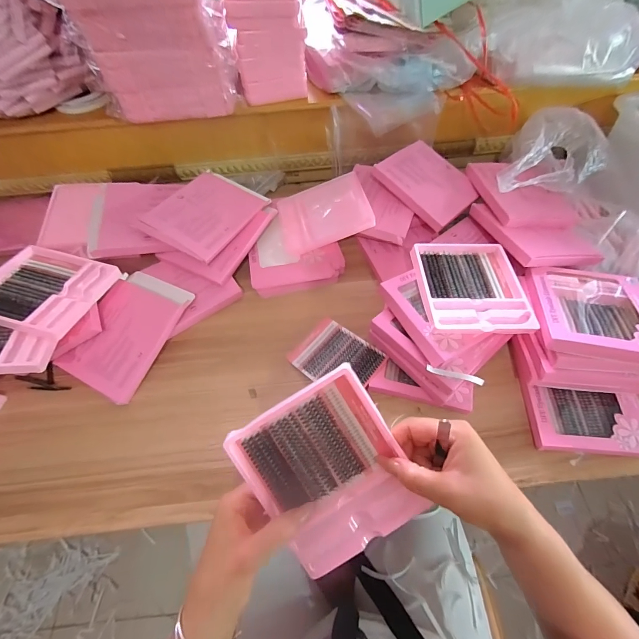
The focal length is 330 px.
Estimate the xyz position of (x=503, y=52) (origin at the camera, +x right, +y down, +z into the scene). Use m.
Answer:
(0.306, -0.444, 0.546)

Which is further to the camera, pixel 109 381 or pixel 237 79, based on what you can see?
pixel 237 79

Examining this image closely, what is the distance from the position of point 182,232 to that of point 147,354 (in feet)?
0.653

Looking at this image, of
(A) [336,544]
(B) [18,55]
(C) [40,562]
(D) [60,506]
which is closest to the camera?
(A) [336,544]

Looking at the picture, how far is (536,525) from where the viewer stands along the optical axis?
0.889ft

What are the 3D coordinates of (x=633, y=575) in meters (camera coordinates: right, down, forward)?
(0.924, 0.754, 0.968)

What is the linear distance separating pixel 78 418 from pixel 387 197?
587 millimetres

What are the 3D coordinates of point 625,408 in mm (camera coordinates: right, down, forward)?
(402, 116, 431)

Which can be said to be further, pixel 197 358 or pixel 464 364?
pixel 197 358

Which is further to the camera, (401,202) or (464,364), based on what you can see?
(401,202)

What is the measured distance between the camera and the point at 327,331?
515 millimetres

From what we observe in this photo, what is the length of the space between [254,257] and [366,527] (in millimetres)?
437

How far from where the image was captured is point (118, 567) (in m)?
1.002

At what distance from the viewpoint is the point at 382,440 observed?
309mm

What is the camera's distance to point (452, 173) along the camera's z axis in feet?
1.978

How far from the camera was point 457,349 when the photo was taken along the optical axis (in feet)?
1.363

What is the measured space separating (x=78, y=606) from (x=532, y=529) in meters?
1.286

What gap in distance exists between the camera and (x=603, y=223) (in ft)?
1.855

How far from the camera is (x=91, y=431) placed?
443mm

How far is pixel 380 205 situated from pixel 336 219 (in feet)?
0.264

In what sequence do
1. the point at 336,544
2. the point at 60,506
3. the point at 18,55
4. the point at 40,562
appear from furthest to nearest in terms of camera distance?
the point at 40,562 > the point at 18,55 > the point at 60,506 > the point at 336,544

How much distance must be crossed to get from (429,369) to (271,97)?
0.522m

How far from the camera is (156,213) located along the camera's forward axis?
0.540 metres
